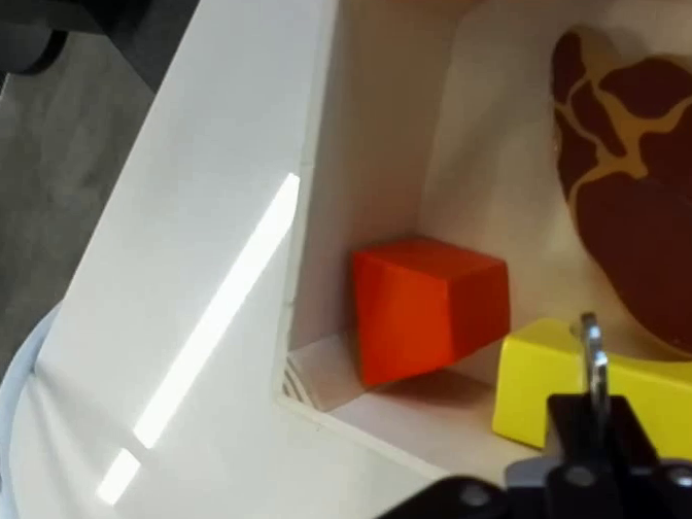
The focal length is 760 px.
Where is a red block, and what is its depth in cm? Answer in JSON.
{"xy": [429, 286], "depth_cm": 20.8}
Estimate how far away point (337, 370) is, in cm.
22.4
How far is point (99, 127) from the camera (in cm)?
157.0
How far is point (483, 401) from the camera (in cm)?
23.8
